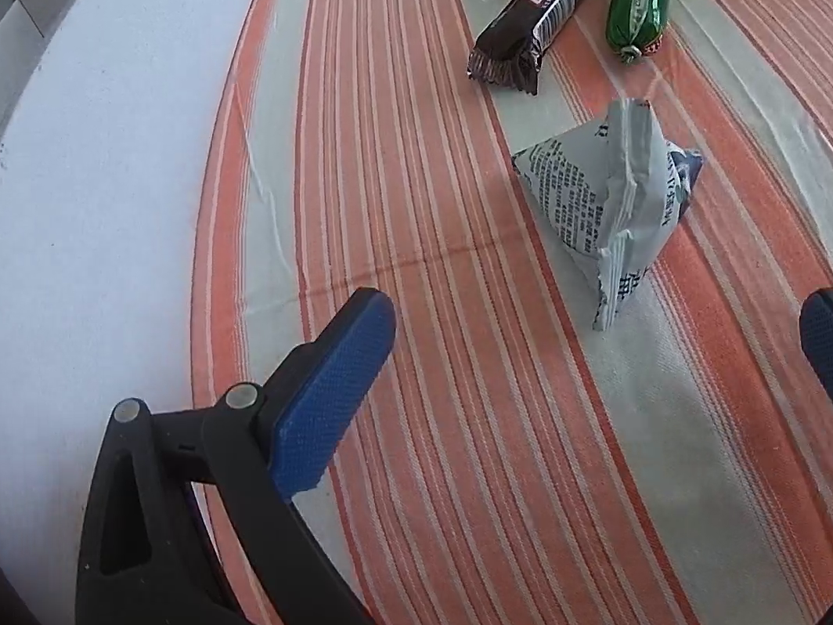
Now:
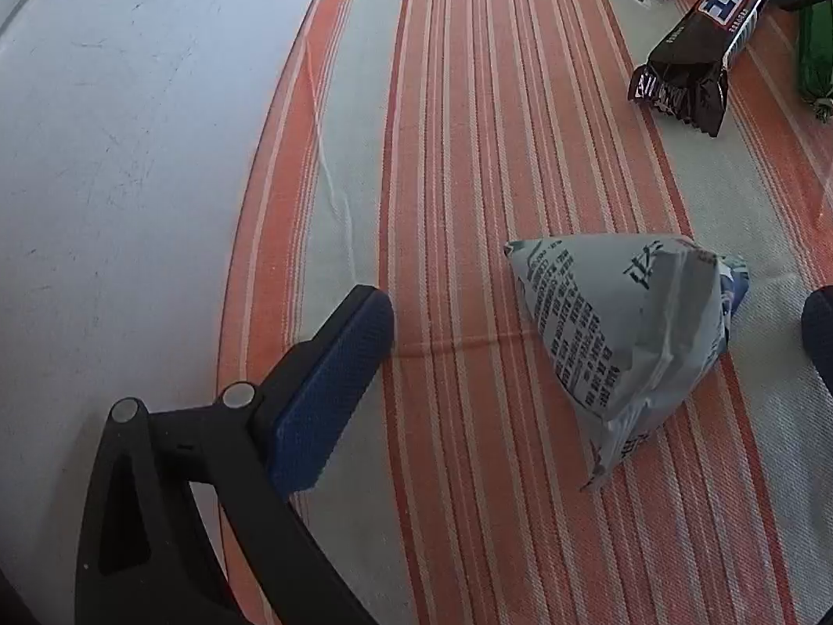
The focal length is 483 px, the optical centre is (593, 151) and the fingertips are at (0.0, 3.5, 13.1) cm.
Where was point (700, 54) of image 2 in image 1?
[516, 31]
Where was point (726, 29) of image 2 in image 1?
[539, 7]
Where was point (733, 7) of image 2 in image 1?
out of view
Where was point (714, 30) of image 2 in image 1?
[530, 9]
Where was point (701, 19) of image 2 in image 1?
[520, 3]
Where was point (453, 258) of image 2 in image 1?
[345, 222]
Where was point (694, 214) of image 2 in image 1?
[516, 157]
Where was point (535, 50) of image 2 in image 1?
[402, 54]
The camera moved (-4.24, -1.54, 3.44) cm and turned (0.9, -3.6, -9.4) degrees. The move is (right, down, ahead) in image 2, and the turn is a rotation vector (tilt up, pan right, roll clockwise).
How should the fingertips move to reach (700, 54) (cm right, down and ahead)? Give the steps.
Match in image 1: (516, 31)
Lens distortion: small
Corrected for the turn = (516, 31) rotated by (-0.9, 3.6, 9.4) degrees = (567, 31)
Disparity in x = 567 − 700 = -133 px
Pixels from centre = 567 − 593 = -26 px
Depth = (focal length × move right − pixels from centre × move ahead) / disparity = (483 × (-4.24) − (-26) × 3.44) / (-133) = (-2047.92 − (-89.44)) / (-133) = -1958.48 / (-133) = 14.7 cm
Right of the camera ≈ 3.4 cm
Down from the camera ≈ -3.1 cm
Offset = (right, down, depth) − fingertips = (3.4, -3.1, 14.7) − (0.0, 3.5, 13.1) = (3.4, -6.6, 1.6) cm
Between the fingers? no
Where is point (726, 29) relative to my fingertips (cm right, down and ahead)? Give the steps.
Match in image 1: (539, 7)
Lens distortion: small
Corrected for the turn = (539, 7) rotated by (-0.9, 3.6, 9.4) degrees = (593, 11)
Disparity in x = 593 − 726 = -133 px
Pixels from centre = 593 − 593 = 0 px
Depth = (focal length × move right − pixels from centre × move ahead) / disparity = (483 × (-4.24) − 0 × 3.44) / (-133) = (-2047.92 − 0) / (-133) = -2047.92 / (-133) = 15.4 cm
Right of the camera ≈ 4.4 cm
Down from the camera ≈ -4.1 cm
Offset = (right, down, depth) − fingertips = (4.4, -4.1, 15.4) − (0.0, 3.5, 13.1) = (4.4, -7.6, 2.3) cm
Between the fingers? no
